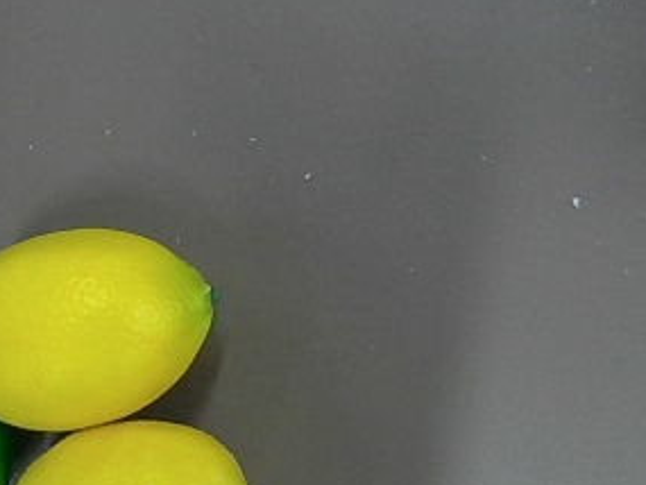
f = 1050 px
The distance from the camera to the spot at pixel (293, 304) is 385 millimeters.
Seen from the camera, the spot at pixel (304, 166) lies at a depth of 385 millimeters.
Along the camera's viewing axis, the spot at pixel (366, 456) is 379 millimeters out.
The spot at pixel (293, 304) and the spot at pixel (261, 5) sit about 110 millimeters from each other.
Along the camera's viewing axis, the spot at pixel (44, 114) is 407 millimeters out.
